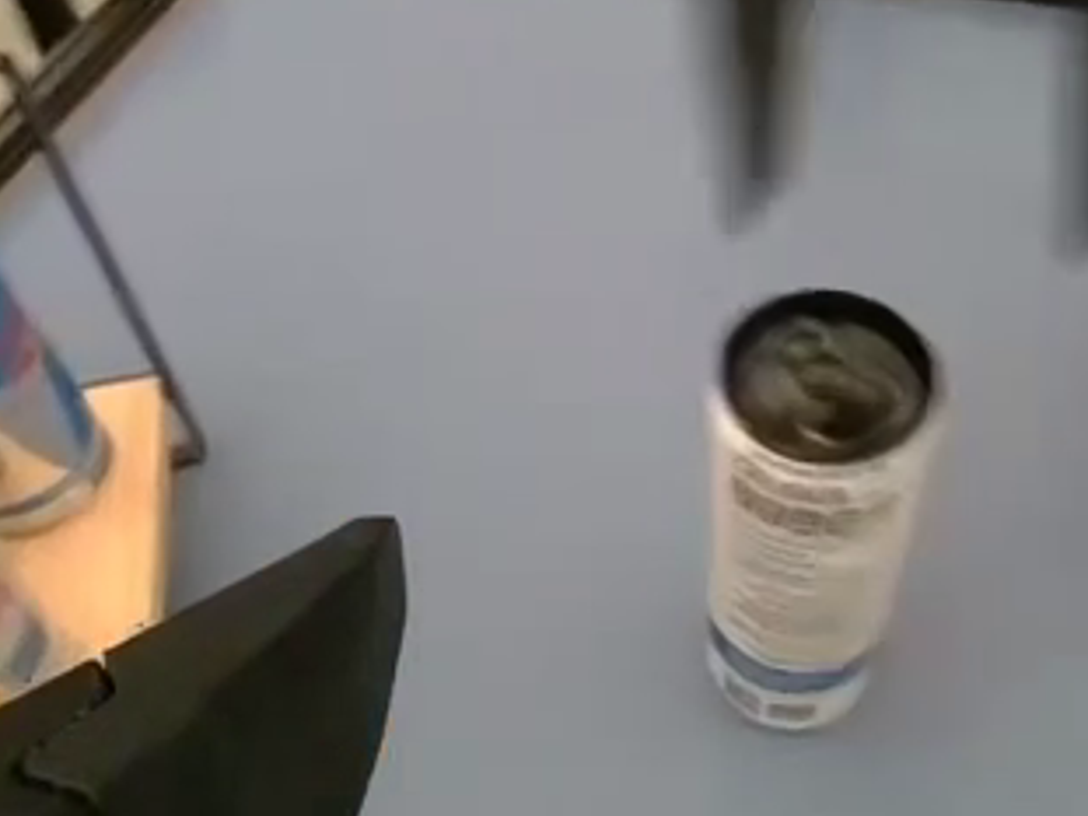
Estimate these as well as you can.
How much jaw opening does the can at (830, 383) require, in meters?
My estimate is 0.052 meters.
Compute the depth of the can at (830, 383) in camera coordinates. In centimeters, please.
Approximately 27.6 centimeters.
